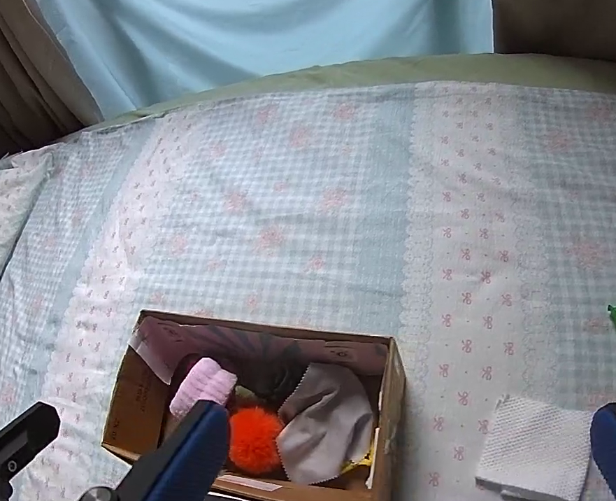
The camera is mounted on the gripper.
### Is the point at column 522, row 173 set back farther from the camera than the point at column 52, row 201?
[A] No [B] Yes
A

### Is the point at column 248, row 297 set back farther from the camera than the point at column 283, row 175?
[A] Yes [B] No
B

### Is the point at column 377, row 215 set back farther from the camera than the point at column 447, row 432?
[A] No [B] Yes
B

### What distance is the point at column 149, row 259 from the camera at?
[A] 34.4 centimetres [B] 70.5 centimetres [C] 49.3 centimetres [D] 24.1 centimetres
B

